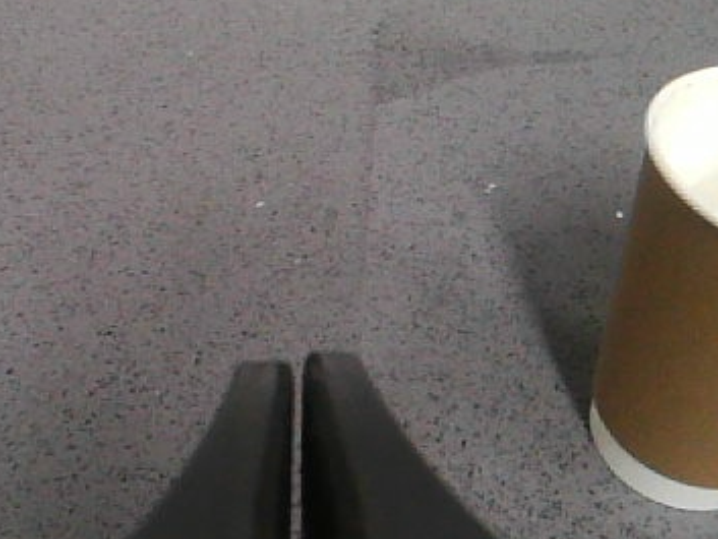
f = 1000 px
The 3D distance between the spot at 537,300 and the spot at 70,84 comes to 257 millimeters.
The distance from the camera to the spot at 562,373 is 392 millimeters.
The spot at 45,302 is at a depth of 391 millimeters.
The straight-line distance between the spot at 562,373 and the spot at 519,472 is 51 millimeters.
